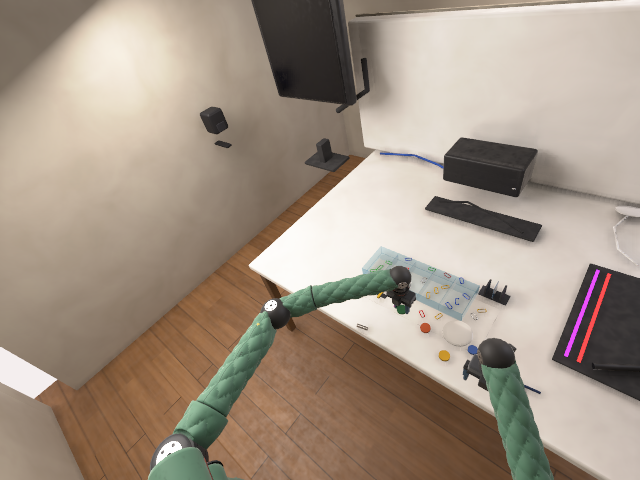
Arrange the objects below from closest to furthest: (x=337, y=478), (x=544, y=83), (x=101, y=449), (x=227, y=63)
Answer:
1. (x=544, y=83)
2. (x=337, y=478)
3. (x=101, y=449)
4. (x=227, y=63)

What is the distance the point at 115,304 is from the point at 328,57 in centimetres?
227.0

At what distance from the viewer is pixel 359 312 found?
1.598 meters

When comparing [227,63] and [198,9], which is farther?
[227,63]

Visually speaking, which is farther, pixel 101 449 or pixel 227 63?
pixel 227 63

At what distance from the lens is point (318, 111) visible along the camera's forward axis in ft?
11.253

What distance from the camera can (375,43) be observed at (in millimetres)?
2044

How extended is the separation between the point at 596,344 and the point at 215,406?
54.69 inches

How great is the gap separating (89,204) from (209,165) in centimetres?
88.8

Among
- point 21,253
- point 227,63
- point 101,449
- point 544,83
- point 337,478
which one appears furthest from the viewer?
point 227,63

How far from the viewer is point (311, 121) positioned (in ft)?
11.163

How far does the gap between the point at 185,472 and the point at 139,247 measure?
2139 millimetres

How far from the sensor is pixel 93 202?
216.7cm

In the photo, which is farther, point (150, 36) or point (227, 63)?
point (227, 63)

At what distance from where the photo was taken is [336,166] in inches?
97.18

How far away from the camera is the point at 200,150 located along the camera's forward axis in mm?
2602

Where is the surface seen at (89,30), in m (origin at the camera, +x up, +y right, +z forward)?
(1.167, -1.284, 1.868)

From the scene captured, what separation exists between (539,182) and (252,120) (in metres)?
2.179

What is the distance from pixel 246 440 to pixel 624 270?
6.992 feet

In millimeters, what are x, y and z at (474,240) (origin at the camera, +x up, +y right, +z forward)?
(-3, 812, 1763)

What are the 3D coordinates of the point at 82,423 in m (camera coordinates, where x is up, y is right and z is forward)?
(-1.259, -1.629, 2.301)

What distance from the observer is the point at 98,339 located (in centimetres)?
249.3

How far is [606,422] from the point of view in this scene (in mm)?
1102
